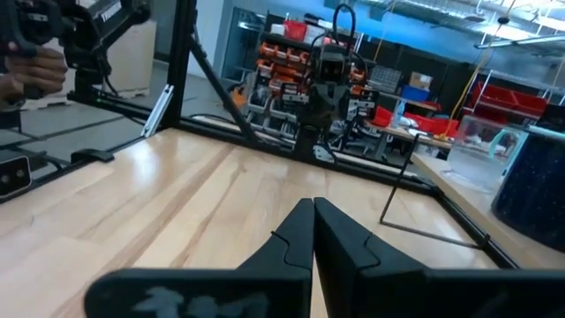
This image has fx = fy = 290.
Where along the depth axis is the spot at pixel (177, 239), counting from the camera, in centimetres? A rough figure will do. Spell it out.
Thirty-five centimetres.

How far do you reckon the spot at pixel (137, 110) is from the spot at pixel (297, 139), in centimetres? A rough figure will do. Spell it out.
Forty-three centimetres.

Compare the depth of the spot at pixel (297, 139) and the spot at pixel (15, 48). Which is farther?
The spot at pixel (297, 139).

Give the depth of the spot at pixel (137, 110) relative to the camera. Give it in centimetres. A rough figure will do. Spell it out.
Seventy-five centimetres.

